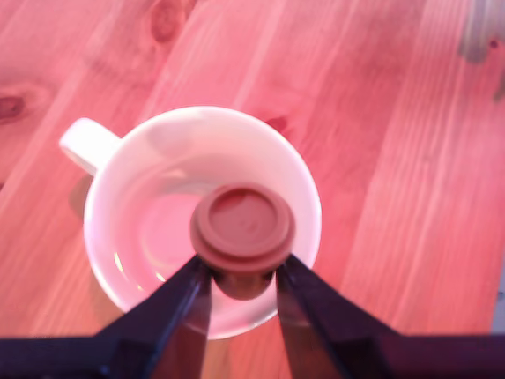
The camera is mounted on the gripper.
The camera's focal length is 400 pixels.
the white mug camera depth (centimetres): 18.0
